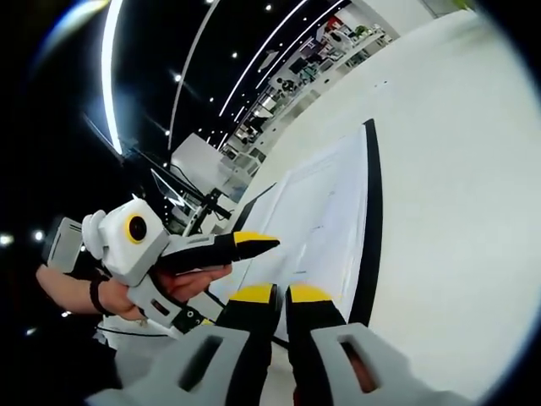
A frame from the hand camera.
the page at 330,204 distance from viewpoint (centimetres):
19.9
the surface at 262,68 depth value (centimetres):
466.2
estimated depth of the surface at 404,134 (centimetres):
15.8
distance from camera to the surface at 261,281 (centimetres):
21.6
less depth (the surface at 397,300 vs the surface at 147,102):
surface at 397,300
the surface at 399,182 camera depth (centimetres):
13.6
